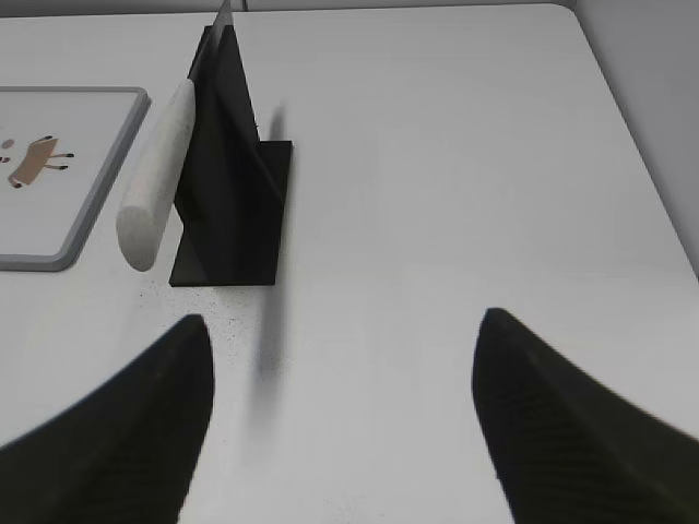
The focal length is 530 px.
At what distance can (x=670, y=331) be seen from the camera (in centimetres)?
36.5

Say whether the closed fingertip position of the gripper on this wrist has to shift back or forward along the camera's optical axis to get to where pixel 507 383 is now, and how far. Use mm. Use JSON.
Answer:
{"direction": "back", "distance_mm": 20}

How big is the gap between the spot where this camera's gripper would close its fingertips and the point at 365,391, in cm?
23.8

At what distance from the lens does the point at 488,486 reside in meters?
0.31

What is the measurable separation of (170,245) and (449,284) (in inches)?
8.73

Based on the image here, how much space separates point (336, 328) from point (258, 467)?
0.10 metres

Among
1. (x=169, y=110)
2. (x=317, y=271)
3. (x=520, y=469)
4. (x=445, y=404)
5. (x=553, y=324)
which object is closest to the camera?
(x=520, y=469)

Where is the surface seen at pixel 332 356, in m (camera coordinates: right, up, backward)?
(-0.013, -0.078, -0.364)

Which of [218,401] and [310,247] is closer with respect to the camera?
[218,401]

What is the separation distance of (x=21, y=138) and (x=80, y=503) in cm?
54.0

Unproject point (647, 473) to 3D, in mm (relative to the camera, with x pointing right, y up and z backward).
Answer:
(35, -27, -63)

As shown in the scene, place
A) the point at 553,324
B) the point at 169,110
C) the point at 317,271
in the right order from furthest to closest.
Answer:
the point at 317,271 → the point at 553,324 → the point at 169,110

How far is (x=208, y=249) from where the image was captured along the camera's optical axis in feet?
1.21

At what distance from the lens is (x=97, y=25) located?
24.95 inches

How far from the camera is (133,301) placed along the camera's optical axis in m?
0.40

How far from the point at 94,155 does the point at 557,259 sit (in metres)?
0.41

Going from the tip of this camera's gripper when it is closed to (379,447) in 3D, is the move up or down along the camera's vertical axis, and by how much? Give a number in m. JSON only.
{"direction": "down", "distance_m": 0.099}

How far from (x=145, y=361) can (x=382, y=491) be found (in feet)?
0.84

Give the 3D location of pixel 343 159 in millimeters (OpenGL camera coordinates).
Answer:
(-7, 74, -483)

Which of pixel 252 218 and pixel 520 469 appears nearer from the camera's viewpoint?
pixel 520 469

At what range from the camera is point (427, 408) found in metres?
0.34

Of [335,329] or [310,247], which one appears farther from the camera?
[310,247]

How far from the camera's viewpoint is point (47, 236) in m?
0.43

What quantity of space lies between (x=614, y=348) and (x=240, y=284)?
0.26 meters

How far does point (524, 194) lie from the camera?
0.45 m

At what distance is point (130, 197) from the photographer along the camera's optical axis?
256 millimetres

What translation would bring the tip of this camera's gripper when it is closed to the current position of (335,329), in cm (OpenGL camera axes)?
(-1.0, -3.6, -25.6)
